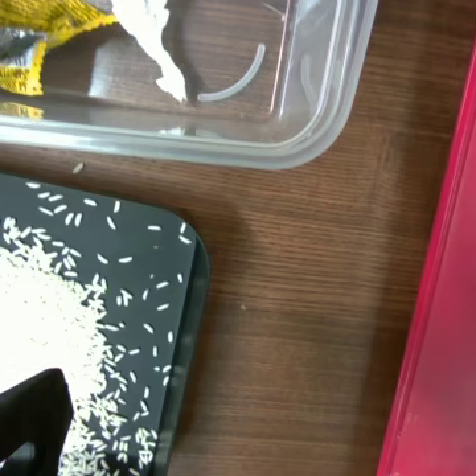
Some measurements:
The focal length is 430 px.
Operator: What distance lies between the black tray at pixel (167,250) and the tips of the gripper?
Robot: The black tray sits 13.3cm from the gripper's fingertips.
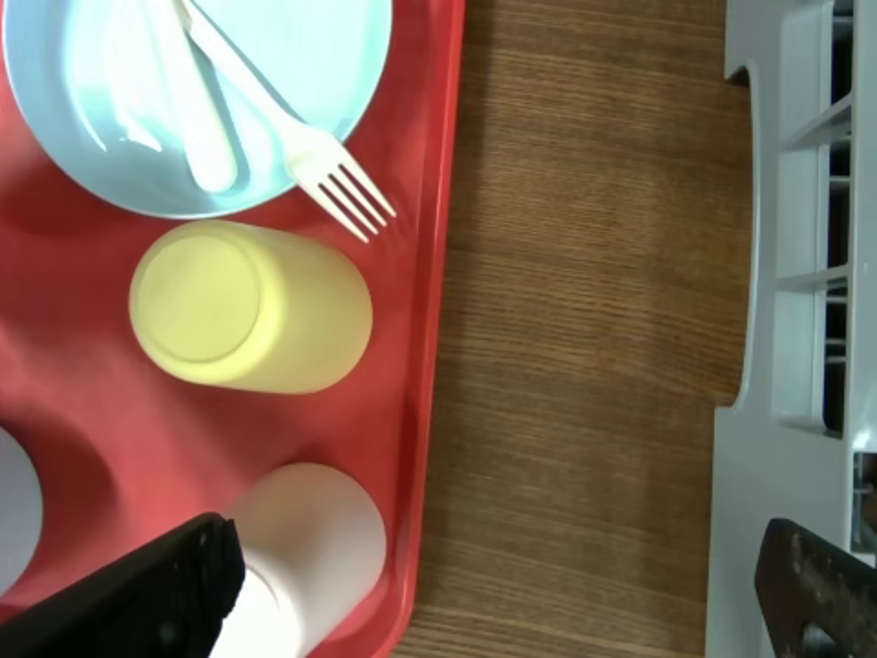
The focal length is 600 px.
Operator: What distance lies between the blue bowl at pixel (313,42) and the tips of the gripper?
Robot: The blue bowl at pixel (313,42) sits 26.9cm from the gripper's fingertips.
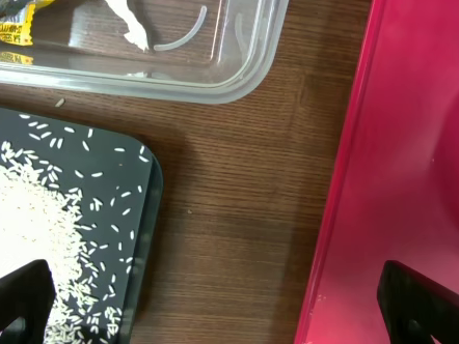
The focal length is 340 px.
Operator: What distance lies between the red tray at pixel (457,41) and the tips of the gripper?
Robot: The red tray at pixel (457,41) sits 22.1cm from the gripper's fingertips.
